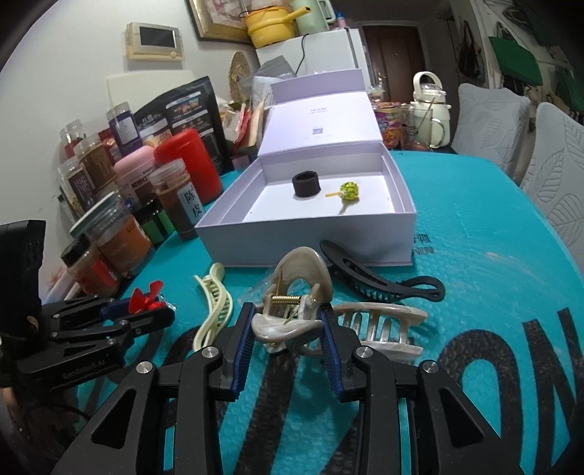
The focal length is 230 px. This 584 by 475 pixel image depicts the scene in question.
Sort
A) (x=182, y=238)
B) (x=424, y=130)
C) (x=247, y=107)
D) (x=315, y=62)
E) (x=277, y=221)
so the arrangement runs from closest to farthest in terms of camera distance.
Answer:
(x=277, y=221) < (x=182, y=238) < (x=424, y=130) < (x=247, y=107) < (x=315, y=62)

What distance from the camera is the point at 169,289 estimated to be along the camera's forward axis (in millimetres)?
250

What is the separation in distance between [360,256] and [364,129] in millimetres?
261

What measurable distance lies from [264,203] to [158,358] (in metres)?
0.27

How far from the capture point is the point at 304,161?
14.53 inches

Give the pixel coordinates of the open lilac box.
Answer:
(303, 241)

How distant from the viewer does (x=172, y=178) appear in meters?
0.27

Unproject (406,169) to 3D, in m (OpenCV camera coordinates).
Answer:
(0.206, -0.138, 0.332)

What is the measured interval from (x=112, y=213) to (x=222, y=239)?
0.19 m

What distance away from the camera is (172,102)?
381mm

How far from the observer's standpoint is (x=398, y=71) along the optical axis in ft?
7.83

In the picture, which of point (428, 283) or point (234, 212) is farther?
point (234, 212)

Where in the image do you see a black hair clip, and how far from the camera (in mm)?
[380, 281], 166 mm

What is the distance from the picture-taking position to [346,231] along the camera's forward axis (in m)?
0.19

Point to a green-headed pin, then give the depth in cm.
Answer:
(349, 192), 28.3 cm

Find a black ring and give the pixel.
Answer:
[307, 185]

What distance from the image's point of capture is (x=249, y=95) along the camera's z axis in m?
0.61

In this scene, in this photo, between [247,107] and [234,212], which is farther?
[247,107]

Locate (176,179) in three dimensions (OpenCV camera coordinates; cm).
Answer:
(-15.5, -9.8, 27.8)

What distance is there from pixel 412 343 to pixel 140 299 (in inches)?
8.78

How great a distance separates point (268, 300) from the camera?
117 millimetres
